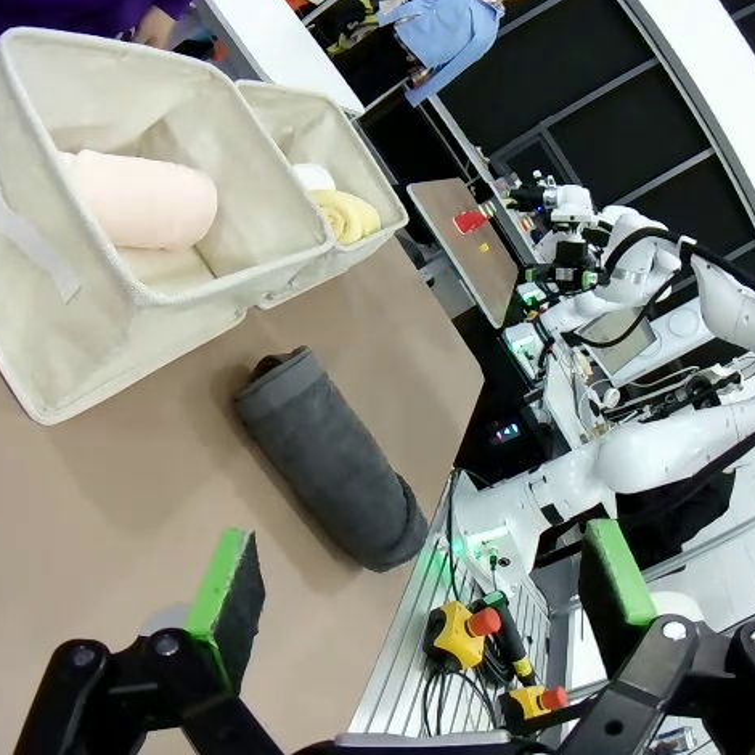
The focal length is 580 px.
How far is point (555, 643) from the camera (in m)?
1.164
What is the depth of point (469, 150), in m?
4.246
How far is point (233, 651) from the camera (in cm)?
11.1
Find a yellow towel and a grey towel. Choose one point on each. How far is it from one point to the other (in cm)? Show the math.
Yellow towel: at (352, 217), depth ≈ 60.1 cm
Grey towel: at (331, 481), depth ≈ 47.5 cm
Offset across the image ≈ 25.6 cm
Depth offset = 60.1 - 47.5 = 12.6 cm
Distance = √(offset across the image² + depth offset²) = √(25.6² + 12.6²) = 28.5 cm
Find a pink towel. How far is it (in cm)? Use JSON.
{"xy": [143, 201], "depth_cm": 41.5}
